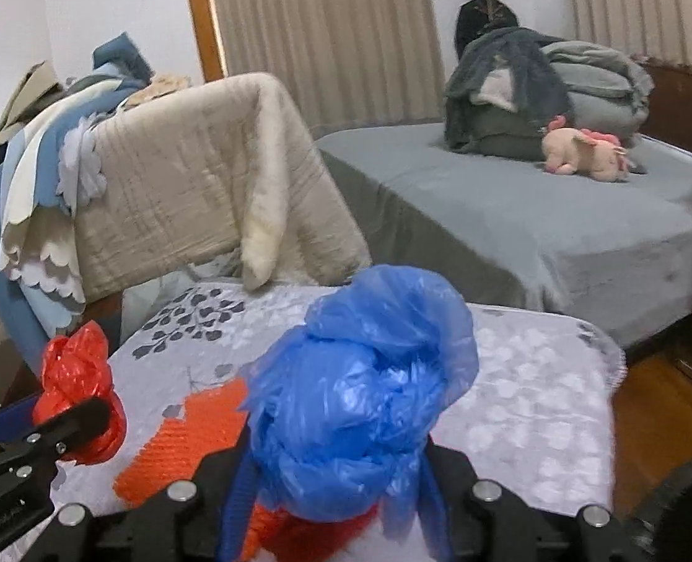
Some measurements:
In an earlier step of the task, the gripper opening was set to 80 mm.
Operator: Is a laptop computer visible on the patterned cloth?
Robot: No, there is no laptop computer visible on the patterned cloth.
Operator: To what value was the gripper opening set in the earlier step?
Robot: 80 mm
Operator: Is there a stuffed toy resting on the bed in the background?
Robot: Yes, there is.
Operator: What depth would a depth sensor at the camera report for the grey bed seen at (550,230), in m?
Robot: 0.657 m
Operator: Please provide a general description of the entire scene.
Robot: The photo shows an indoor room in which black gripper parts and a crumpled blue plastic bag appear in front of a surface covered with a patterned cloth. An orange textured item lies on the cloth, and a crumpled red item is at the left. Behind them are a draped cream quilt, a bed with bedding piled on it, and closed curtains.
